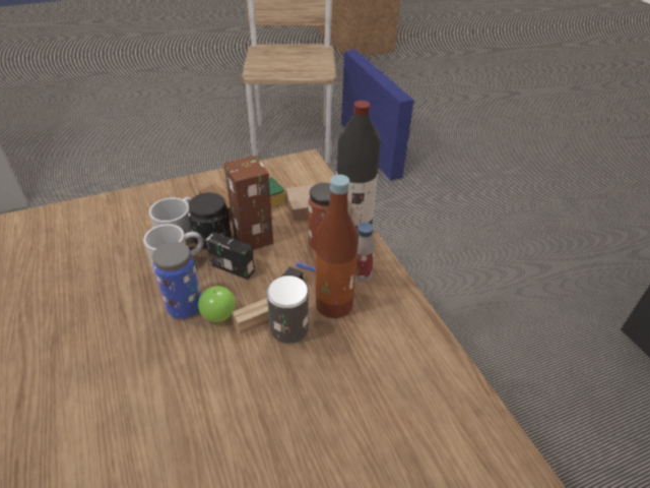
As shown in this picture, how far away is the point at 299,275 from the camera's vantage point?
1031mm

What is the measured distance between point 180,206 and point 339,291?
0.444 meters

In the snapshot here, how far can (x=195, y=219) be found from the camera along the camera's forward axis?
1.065 metres

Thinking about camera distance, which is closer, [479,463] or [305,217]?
[479,463]

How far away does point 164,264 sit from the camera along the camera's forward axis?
879mm

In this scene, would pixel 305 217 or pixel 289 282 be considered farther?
pixel 305 217

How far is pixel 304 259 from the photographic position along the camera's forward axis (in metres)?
1.102

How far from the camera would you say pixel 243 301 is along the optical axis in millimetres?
1011

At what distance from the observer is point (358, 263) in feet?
3.351

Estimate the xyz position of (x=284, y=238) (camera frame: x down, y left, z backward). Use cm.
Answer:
(-1.3, 9.2, -115.3)

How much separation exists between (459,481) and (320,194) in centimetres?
57.5

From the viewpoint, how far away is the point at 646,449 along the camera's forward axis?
152.7 cm

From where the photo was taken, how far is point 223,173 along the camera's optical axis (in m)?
1.338

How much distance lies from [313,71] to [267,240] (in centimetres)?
150.1

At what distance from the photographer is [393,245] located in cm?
217.9

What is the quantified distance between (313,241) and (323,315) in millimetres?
188

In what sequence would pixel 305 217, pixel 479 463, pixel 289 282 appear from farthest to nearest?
pixel 305 217 → pixel 289 282 → pixel 479 463

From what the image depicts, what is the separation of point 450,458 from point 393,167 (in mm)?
1837

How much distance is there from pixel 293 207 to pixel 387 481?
25.03 inches

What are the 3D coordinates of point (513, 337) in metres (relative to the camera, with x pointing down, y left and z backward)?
(0.336, -0.682, -1.830)

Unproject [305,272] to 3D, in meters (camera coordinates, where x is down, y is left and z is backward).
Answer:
(0.061, 0.043, -1.073)

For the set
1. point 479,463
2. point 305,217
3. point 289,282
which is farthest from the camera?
point 305,217
